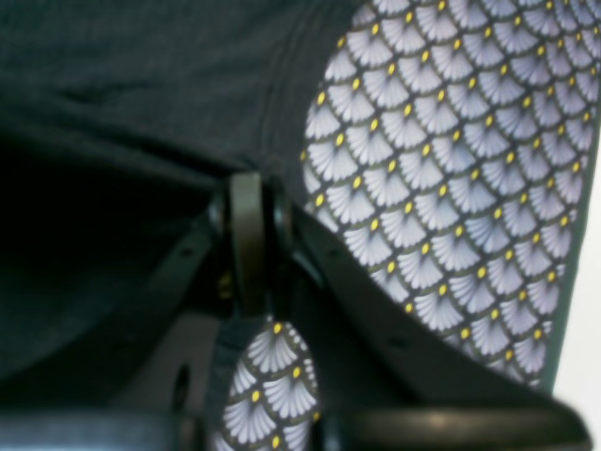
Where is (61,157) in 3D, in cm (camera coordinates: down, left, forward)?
(-3.4, 11.8, 15.7)

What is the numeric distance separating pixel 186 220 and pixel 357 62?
151 mm

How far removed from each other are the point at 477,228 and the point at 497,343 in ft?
0.260

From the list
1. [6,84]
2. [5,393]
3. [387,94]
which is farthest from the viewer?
[387,94]

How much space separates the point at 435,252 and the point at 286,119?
13.1 centimetres

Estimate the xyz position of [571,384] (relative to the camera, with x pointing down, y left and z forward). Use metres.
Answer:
(0.114, -0.192, 0.265)

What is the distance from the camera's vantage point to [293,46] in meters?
0.216

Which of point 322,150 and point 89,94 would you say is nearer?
point 89,94

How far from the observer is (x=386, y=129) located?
0.232 meters

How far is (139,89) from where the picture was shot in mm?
188

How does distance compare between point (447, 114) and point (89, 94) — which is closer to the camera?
point (89, 94)

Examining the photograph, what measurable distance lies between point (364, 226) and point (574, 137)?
17.9 cm

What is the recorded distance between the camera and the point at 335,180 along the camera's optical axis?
220 millimetres

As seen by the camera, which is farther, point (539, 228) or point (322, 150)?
point (539, 228)

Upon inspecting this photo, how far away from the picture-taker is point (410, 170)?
9.26 inches

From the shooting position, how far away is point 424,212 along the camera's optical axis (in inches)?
9.34

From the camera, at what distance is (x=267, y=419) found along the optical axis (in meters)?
0.199

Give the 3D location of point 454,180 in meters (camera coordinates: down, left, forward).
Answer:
(-0.031, -0.102, 0.243)

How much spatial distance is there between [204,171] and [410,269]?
5.70 inches

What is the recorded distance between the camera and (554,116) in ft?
0.875

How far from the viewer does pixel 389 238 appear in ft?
0.752

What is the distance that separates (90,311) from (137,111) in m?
0.110

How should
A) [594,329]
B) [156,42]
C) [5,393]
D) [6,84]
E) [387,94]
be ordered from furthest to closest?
[594,329] → [387,94] → [156,42] → [6,84] → [5,393]
